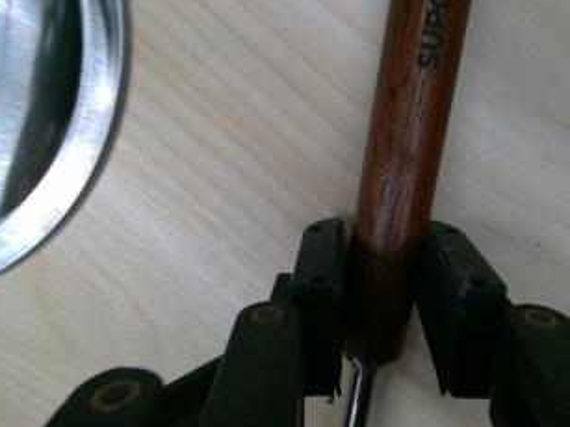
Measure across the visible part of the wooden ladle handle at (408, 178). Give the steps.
Physical span ≈ 1.5 cm
Opposite edges: (363, 170), (436, 183)
Span in the image = √((436 − 363)² + (183 − 170)²) = 74 px
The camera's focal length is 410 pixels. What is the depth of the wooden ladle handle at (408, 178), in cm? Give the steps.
Depth = focal length × physical span / span in the image = 410 × 1.5 / 74 = 8.3 cm
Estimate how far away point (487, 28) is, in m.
0.103
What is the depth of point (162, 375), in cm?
11.8
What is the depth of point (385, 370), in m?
0.117
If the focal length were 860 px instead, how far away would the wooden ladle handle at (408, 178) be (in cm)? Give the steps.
Depth = focal length × physical span / span in the image = 860 × 1.5 / 74 = 17.4 cm
